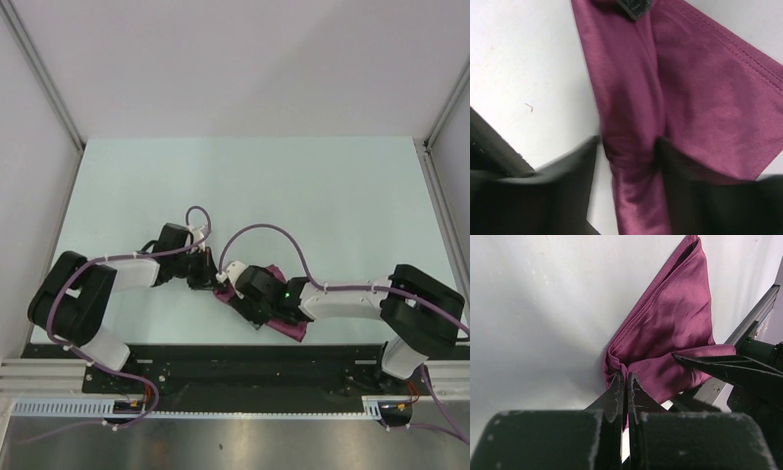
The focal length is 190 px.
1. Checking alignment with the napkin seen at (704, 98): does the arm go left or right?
right
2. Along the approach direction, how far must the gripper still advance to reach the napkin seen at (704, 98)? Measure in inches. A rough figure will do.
1
